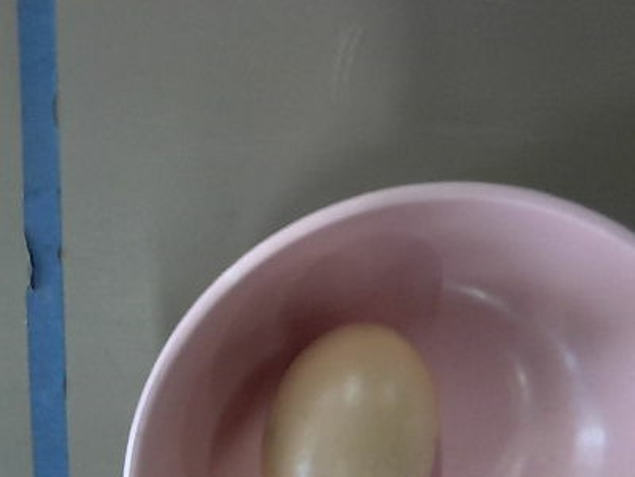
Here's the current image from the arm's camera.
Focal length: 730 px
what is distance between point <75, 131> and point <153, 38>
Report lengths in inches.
1.3
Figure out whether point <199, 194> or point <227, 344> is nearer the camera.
point <227, 344>
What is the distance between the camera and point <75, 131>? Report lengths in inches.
7.7
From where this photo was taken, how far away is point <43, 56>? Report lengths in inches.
7.7
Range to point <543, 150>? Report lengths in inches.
7.8
